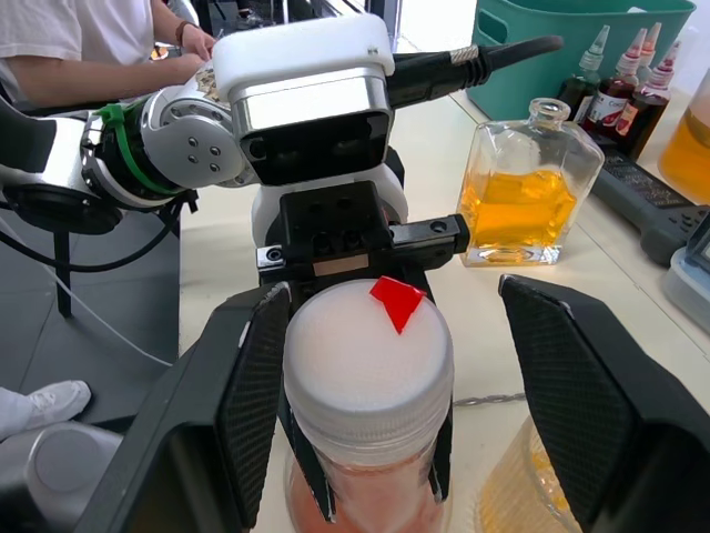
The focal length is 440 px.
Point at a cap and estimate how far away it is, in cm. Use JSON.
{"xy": [368, 388], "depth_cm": 9.0}
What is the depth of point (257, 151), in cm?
10.8
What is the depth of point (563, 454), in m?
0.08
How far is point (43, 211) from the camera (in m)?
0.27
